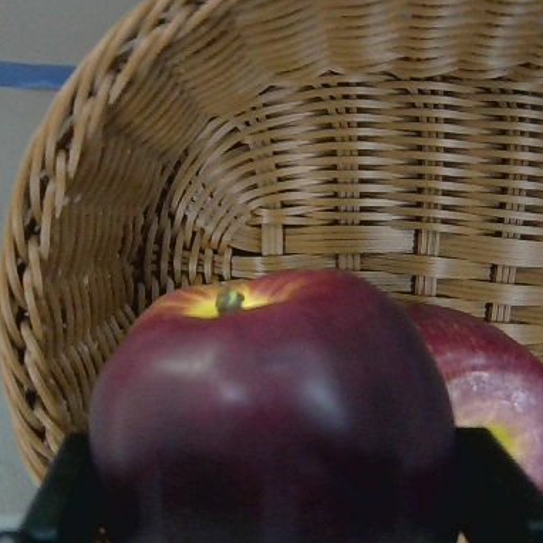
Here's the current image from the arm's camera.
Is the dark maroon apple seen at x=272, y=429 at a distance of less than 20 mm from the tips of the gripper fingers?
no

